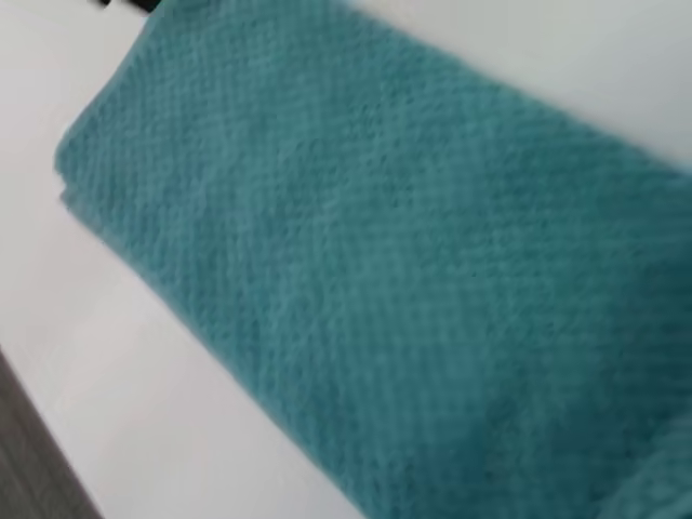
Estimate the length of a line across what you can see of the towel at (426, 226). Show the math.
Physical size ≈ 17.3 cm
Edge pixels: (311, 458), (498, 84)
Apparent size = √((498 - 311)² + (458 - 84)²) = 418 px
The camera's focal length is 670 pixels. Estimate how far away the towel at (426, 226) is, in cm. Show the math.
Depth = focal length × physical size / apparent size = 670 × 17.3 / 418 = 27.7 cm
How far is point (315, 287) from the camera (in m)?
0.291
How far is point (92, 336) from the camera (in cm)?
34.7
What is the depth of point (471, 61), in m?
0.283
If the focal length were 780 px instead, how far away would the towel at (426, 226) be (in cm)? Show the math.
Depth = focal length × physical size / apparent size = 780 × 17.3 / 418 = 32.3 cm
